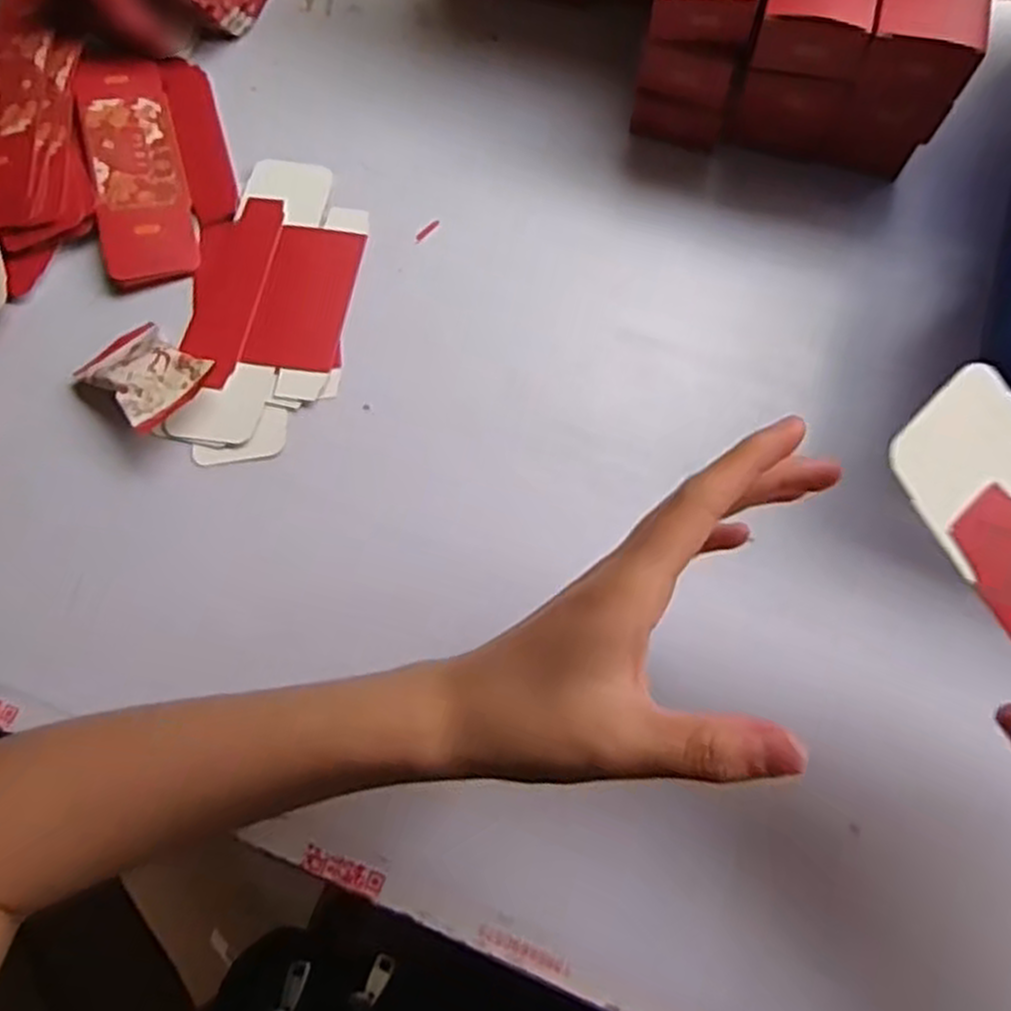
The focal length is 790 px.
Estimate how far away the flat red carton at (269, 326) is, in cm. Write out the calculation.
Opposite edges: (303, 162), (230, 465)
Real size: about 17.1 cm
Size in pixels = sqrt((303 - 230)^2 + (465 - 162)^2) = 312 px
Depth = focal length * real size / size in pixels = 790 * 17.1 / 312 = 43.3 cm
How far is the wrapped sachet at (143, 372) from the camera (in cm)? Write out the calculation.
Opposite edges: (107, 346), (182, 406)
Real size: about 5.0 cm
Size in pixels = sqrt((182 - 107)^2 + (406 - 346)^2) = 96 px
Depth = focal length * real size / size in pixels = 790 * 5.0 / 96 = 41.1 cm
